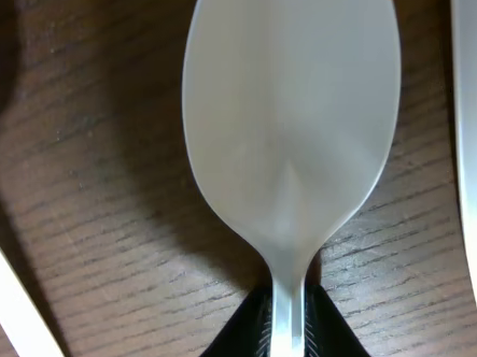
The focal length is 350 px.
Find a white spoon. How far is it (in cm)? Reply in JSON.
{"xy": [291, 94], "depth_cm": 7.0}
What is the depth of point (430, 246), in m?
0.089
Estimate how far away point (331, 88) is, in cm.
6.9
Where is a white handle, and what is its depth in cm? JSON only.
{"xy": [13, 308], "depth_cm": 9.4}
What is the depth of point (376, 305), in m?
0.098
